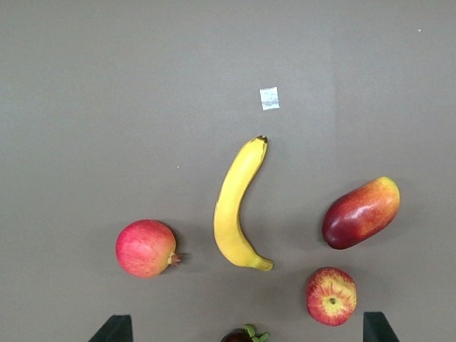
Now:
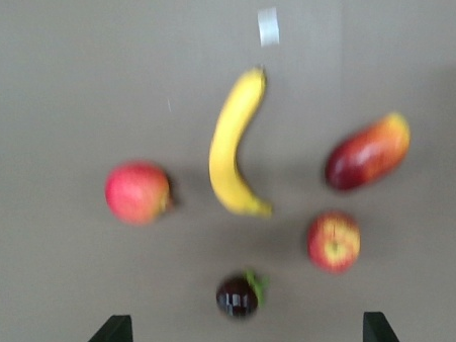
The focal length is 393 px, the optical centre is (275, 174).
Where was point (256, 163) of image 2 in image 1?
[257, 221]
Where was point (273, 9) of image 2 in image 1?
[273, 83]
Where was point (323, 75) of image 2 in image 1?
[318, 140]
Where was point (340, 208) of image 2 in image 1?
[336, 264]
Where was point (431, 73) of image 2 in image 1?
[416, 138]
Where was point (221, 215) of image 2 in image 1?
[225, 271]
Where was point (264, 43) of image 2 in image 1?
[265, 112]
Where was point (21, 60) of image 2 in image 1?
[46, 127]
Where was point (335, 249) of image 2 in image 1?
[333, 304]
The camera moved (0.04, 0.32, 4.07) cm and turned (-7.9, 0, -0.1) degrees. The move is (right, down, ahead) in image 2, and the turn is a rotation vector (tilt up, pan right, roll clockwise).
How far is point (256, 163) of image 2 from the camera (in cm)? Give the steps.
Match in image 1: (257, 221)
Lens distortion: small
Corrected for the turn = (257, 221) rotated by (7.9, 0, 0.1) degrees = (257, 167)
Parallax in y = 167 - 163 = 4 px, too small to triangulate
Depth ≈ 53.3 cm
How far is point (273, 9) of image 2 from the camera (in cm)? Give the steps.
Match in image 1: (273, 83)
Lens distortion: small
Corrected for the turn = (273, 83) rotated by (7.9, 0, 0.1) degrees = (273, 24)
Parallax in y = 24 - 9 = 15 px
Pixels from centre = 24 - 174 = -150 px
Depth = (focal length × move down - pixels from centre × move ahead) / parallax = (393 × 0.32 - (-150) × 4.07) / 15 = (125.76 - (-610.5)) / 15 = 736.26 / 15 = 49.1 cm
